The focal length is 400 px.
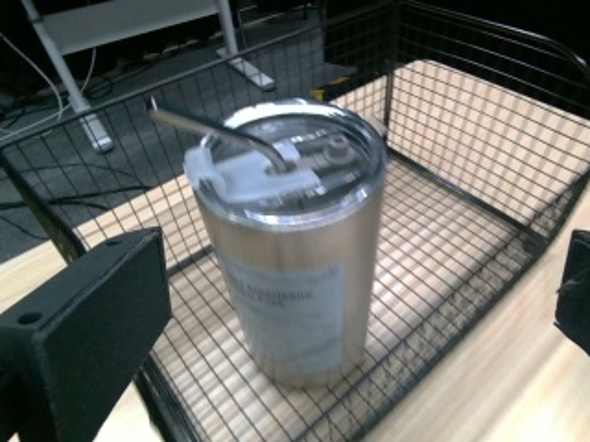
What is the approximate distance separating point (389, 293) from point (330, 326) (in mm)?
126

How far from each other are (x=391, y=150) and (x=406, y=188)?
0.06 metres

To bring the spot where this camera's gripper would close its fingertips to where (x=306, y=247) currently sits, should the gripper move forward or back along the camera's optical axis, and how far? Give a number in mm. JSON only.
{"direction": "forward", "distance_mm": 49}

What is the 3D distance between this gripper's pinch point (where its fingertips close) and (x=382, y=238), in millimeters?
261

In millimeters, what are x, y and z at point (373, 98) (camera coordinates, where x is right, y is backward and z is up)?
(109, -548, 170)

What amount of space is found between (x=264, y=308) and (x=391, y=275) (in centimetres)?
16.7

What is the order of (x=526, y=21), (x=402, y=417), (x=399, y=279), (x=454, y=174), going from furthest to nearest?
(x=526, y=21), (x=454, y=174), (x=399, y=279), (x=402, y=417)

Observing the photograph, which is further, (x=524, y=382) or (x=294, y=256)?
(x=524, y=382)

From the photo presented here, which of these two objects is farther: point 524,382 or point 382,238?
point 382,238

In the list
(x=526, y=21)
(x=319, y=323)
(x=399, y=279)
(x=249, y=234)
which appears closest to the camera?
(x=249, y=234)

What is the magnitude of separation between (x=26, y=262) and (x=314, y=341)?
1.012ft

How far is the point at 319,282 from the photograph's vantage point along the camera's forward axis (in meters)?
0.18

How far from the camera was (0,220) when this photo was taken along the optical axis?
1416 millimetres

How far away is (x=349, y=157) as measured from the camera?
0.18 meters

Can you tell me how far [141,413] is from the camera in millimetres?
282

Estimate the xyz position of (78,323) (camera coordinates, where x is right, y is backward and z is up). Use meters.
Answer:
(-0.033, -0.063, -0.016)

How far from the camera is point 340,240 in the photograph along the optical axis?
0.535 ft

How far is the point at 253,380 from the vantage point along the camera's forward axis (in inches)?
11.21

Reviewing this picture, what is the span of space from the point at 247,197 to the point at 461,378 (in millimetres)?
211

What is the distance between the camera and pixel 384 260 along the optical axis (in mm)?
349

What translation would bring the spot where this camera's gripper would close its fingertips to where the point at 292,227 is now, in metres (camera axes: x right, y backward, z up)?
(-0.019, -0.042, 0.005)

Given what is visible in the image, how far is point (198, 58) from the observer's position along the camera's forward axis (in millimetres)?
2199

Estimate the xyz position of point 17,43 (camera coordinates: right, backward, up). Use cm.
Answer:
(-115.8, -176.5, 74.7)

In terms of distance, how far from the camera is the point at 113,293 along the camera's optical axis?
0.07 m

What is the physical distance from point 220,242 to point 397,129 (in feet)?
1.22

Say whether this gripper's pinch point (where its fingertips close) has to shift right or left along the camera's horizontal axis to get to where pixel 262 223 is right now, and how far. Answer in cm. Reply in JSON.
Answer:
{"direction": "left", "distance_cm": 3.1}

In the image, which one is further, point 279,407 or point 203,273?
point 203,273
